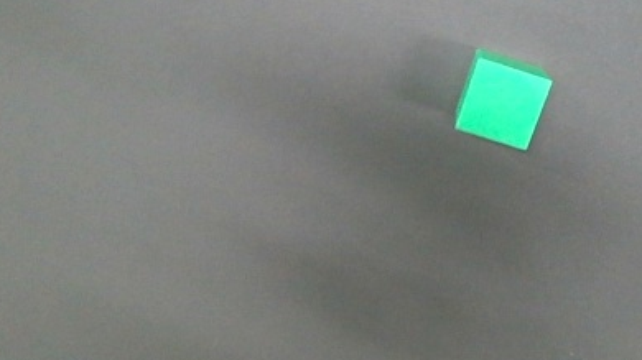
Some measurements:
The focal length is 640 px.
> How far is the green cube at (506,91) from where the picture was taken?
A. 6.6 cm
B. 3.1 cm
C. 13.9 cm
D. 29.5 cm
D
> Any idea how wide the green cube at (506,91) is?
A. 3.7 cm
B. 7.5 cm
A
